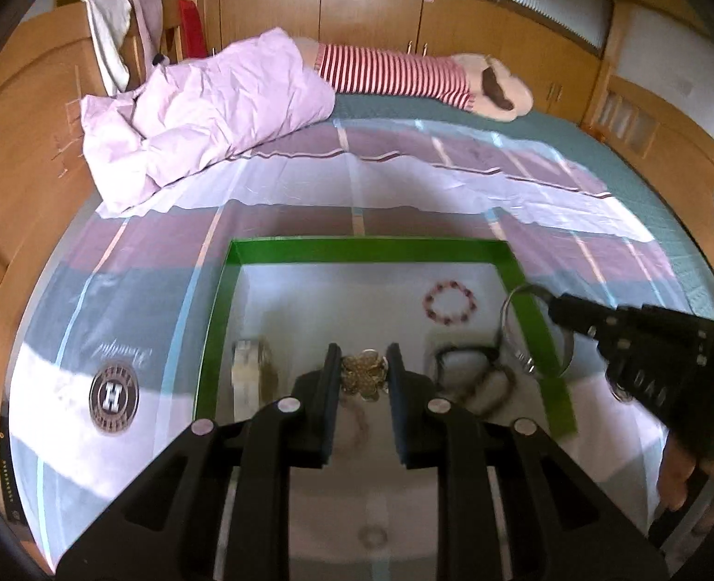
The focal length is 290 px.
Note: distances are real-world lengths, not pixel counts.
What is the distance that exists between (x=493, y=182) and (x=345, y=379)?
492mm

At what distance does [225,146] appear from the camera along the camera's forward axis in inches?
16.60

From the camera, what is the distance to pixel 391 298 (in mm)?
297

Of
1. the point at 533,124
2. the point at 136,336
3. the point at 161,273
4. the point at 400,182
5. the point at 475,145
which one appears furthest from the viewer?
the point at 533,124

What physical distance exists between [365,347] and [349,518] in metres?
0.158

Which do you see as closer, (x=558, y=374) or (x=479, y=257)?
(x=558, y=374)

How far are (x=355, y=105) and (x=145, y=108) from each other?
543 mm

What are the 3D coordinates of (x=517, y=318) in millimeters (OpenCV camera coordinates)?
(155, 28, 244)

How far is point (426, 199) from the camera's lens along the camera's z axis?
0.410 meters

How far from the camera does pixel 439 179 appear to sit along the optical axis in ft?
1.422

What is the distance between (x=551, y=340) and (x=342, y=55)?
938 mm

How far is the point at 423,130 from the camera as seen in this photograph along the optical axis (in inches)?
22.44

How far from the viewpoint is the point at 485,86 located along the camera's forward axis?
69.0cm

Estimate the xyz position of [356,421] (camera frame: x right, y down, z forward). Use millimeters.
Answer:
(-1, 110, 222)

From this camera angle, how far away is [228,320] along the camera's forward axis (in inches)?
8.94

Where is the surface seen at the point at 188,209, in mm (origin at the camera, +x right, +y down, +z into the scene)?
(-259, -121, 370)

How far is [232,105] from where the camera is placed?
403 millimetres

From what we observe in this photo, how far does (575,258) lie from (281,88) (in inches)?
24.56

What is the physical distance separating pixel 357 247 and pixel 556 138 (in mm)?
1019

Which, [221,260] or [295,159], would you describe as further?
[295,159]

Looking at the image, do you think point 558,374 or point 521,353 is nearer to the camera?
point 558,374

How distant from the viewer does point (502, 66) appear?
69.6 centimetres

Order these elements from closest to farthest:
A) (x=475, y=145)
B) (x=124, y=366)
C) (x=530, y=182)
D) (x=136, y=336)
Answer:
(x=124, y=366), (x=136, y=336), (x=530, y=182), (x=475, y=145)
